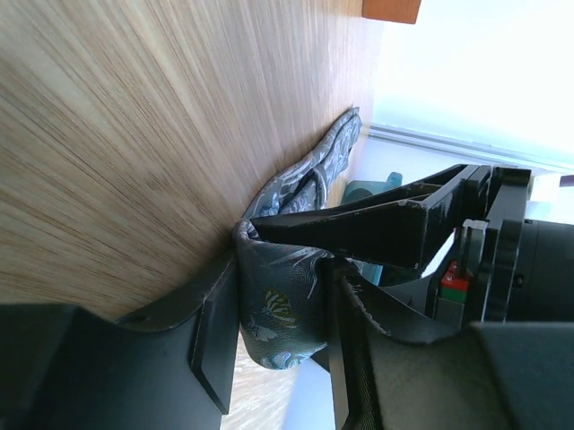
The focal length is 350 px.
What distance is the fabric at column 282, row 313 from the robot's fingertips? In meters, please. 0.033 m.
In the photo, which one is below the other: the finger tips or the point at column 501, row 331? The point at column 501, row 331.
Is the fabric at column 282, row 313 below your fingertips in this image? Yes.
